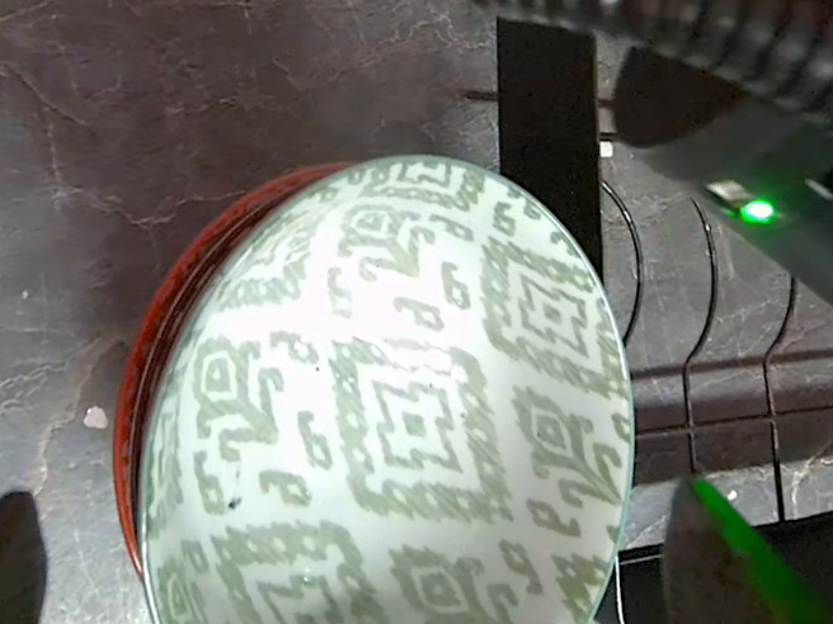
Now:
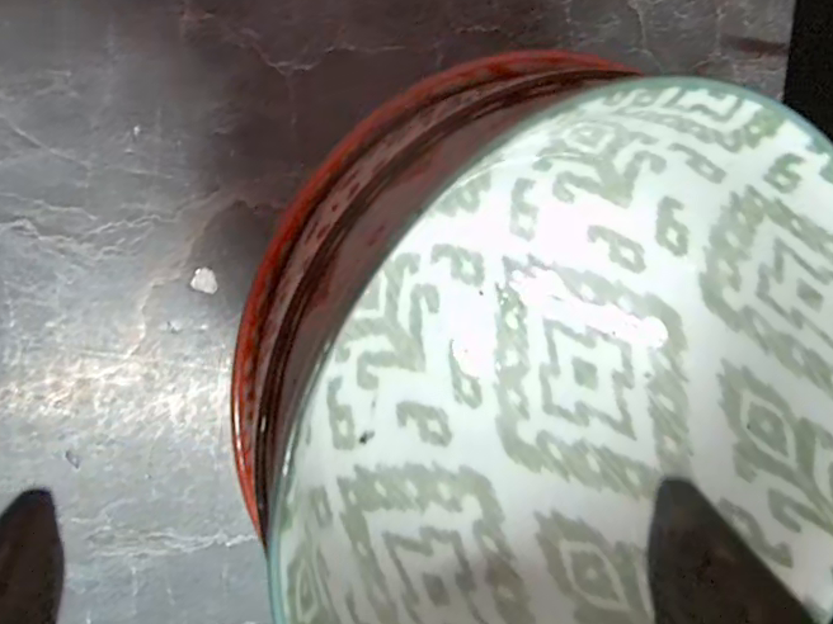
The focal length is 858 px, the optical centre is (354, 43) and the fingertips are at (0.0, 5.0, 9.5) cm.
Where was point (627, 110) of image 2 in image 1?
[377, 189]
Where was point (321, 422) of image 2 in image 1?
[191, 489]
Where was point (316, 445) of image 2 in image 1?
[188, 507]
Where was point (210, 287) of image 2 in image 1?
[101, 422]
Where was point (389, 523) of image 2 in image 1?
[262, 574]
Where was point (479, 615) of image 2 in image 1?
out of view
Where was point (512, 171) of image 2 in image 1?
[322, 262]
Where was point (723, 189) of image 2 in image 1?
[476, 245]
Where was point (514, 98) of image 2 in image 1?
[299, 195]
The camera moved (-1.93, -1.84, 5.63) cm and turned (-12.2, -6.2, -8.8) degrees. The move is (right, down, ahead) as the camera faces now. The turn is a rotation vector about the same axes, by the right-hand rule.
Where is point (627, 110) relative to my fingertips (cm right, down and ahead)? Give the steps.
In image 1: (377, 189)
Lens distortion: small
Corrected for the turn = (377, 189) rotated by (12.2, 6.2, 8.8) degrees = (461, 15)
Shift in x = 461 − 627 = -166 px
Pixels from centre = 461 − 354 = 107 px
Depth = (focal length × move right − pixels from centre × move ahead) / shift = (858 × (-1.93) − 107 × 5.63) / (-166) = (-1655.94 − 602.41) / (-166) = -2258.35 / (-166) = 13.6 cm
Right of the camera = (x − centre x) × depth / focal length = (627 − 354) × 13.6 / 858 = 4.3 cm
Down from the camera = (y − centre y) × depth / focal length = (110 − 43) × 13.6 / 858 = 1.1 cm
From the fingertips = (right, down, depth) − fingertips = (4.3, 1.1, 13.6) − (0.0, 5.0, 9.5) = (4.3, -3.9, 4.1) cm
If I closed now, would that point be between the fingertips? no
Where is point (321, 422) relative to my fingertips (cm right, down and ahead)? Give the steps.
In image 1: (191, 489)
Lens distortion: small
Corrected for the turn = (191, 489) rotated by (12.2, 6.2, 8.8) degrees = (248, 253)
Shift in y = 253 − 422 = -169 px
Pixels from centre = 253 − 43 = 210 px
Depth = (focal length × move down − pixels from centre × move ahead) / shift = (858 × (-1.84) − 210 × 5.63) / (-169) = (-1578.72 − 1182.3) / (-169) = -2761.02 / (-169) = 16.3 cm
Right of the camera ≈ -0.6 cm
Down from the camera ≈ 6.7 cm
From the fingertips = (right, down, depth) − fingertips = (-0.6, 6.7, 16.3) − (0.0, 5.0, 9.5) = (-0.6, 1.7, 6.8) cm
If I closed now, would that point be between the fingertips? no
